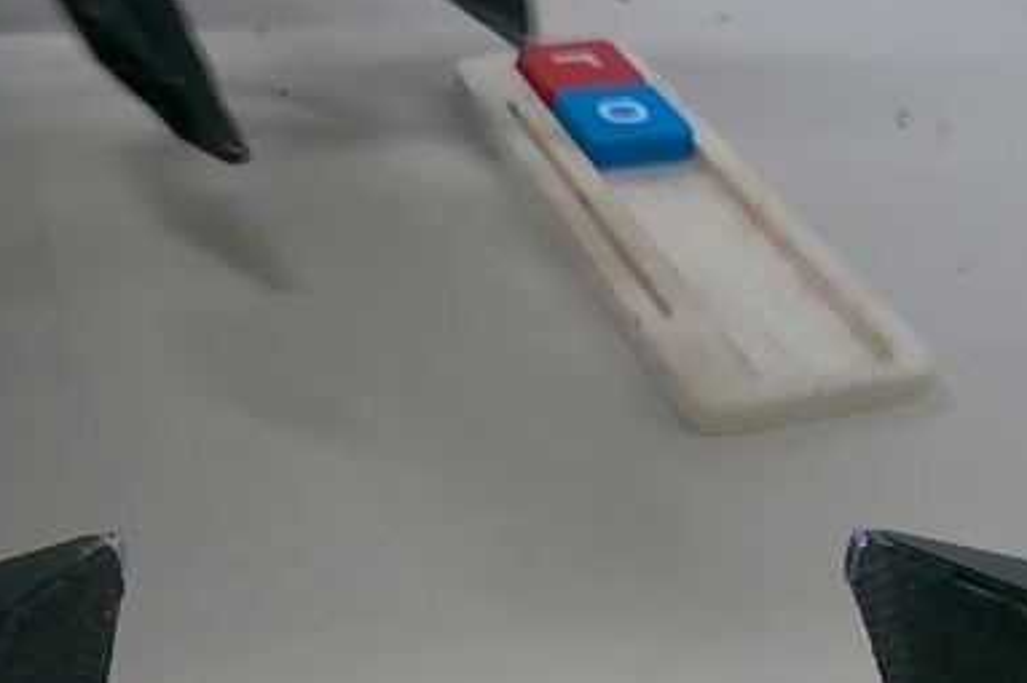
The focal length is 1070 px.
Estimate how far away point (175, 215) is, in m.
0.261
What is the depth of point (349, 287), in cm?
23.9
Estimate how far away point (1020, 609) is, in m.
0.076
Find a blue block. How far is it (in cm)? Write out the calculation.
Position in the image: (623, 127)
Opposite edges: (569, 132), (684, 120)
Apparent span = √((684 - 569)² + (132 - 120)²) = 116 px
Real span ≈ 3.1 cm
Depth = focal length × real span / apparent span = 1070 × 3.1 / 116 = 28.6 cm
